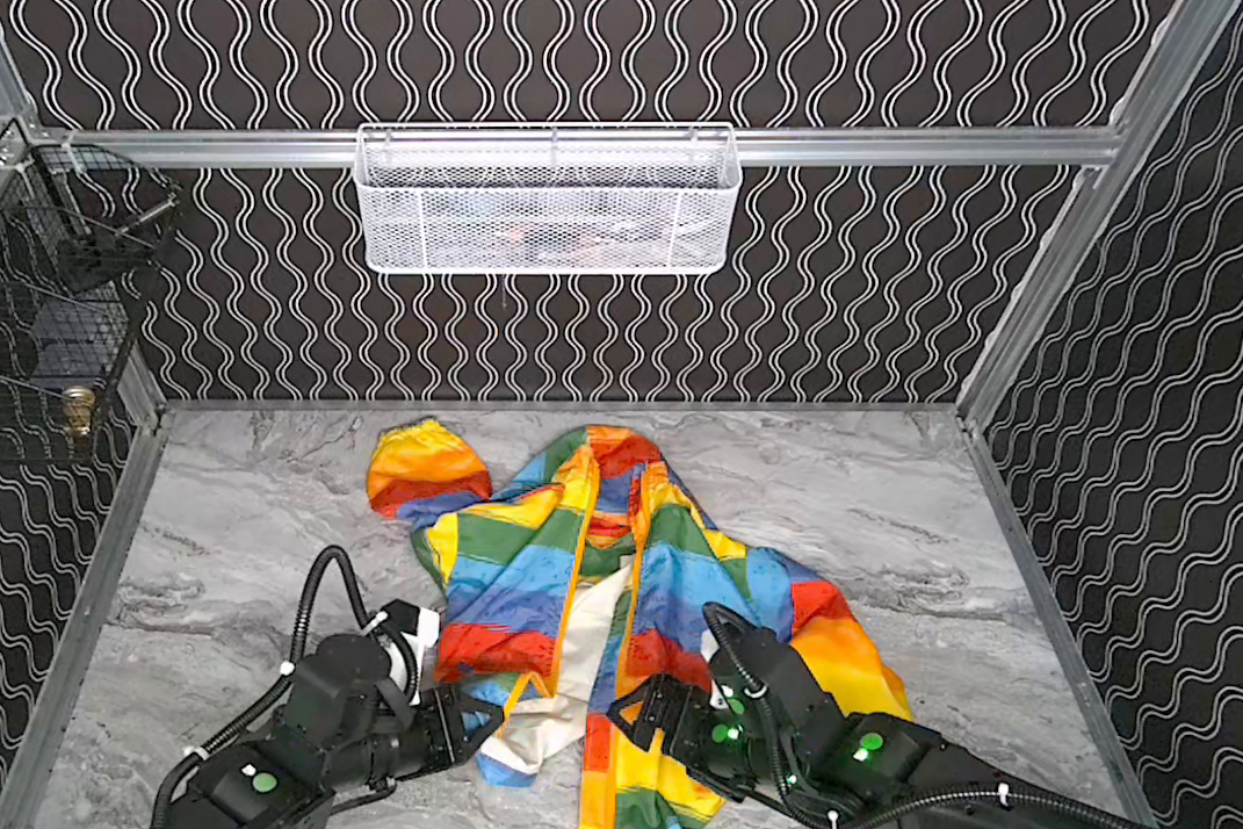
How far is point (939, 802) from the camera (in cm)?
55.0
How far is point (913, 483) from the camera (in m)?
1.141
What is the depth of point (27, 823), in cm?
87.8
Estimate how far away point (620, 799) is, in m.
0.874
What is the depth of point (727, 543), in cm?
103.3
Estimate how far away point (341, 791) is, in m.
0.695
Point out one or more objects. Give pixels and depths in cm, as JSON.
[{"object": "brass object in basket", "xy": [78, 396], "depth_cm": 82.7}]
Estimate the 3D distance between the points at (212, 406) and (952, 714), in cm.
102.8
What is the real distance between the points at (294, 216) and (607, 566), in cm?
56.7
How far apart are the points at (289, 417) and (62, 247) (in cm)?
35.5
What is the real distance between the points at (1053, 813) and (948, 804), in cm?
5.7
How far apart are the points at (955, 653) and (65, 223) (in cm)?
112.7
